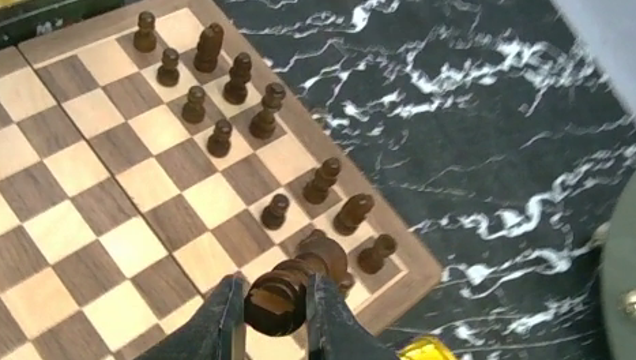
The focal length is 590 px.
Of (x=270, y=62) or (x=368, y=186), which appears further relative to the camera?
(x=270, y=62)

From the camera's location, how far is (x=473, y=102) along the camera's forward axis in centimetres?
51.9

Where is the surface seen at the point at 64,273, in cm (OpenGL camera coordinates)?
(-14.1, -5.2, -32.3)

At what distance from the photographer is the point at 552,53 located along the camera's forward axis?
1.918 ft

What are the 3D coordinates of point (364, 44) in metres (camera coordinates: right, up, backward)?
(0.039, 0.115, -0.515)

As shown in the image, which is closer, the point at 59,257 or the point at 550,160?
the point at 59,257

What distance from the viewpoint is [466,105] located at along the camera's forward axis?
0.516 m

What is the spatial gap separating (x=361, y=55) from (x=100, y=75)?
217 mm

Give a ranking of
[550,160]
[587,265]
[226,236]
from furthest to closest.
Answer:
[550,160], [587,265], [226,236]

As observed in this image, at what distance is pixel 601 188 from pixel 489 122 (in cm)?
11.4

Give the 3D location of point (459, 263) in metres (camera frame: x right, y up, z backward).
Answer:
(0.104, -0.062, -0.433)

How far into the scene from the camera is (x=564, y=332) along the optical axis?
1.413 feet

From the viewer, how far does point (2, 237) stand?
1.060ft

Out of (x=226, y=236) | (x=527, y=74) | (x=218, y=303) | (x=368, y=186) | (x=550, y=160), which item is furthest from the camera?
(x=527, y=74)

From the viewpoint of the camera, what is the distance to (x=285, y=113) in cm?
42.3

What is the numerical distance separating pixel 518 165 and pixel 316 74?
0.185 metres

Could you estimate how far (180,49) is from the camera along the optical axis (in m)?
0.424

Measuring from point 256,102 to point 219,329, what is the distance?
12.91 inches

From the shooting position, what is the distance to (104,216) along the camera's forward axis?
34.6 cm

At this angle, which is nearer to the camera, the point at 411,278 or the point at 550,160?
the point at 411,278

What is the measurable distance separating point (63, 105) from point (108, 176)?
0.190 ft

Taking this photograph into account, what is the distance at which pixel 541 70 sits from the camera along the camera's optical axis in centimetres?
56.8

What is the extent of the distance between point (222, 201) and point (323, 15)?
22.0 centimetres
